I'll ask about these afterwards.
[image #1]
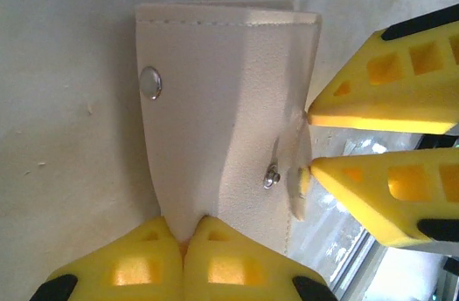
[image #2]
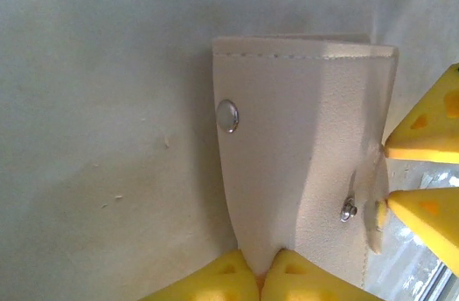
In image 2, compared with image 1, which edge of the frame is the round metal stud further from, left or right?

left

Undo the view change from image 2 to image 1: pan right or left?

left

